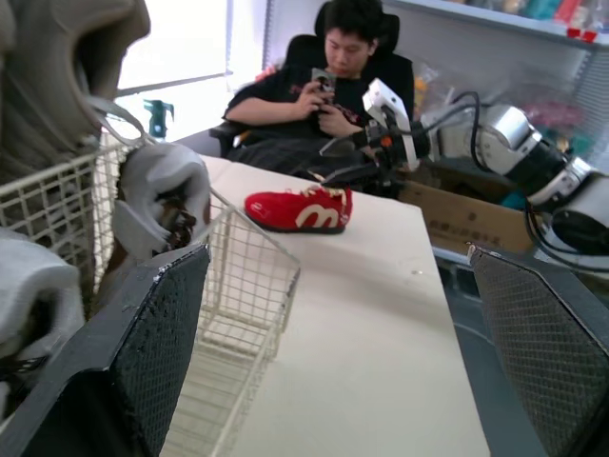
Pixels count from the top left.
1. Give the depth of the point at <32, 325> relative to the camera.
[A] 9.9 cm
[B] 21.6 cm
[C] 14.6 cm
C
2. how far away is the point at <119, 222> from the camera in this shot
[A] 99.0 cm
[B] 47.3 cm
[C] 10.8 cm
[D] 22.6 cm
D
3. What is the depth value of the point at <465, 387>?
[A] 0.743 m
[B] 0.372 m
B
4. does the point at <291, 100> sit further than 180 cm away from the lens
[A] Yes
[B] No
B
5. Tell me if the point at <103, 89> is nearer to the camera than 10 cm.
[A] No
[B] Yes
A
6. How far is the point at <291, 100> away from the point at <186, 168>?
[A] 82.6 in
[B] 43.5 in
B
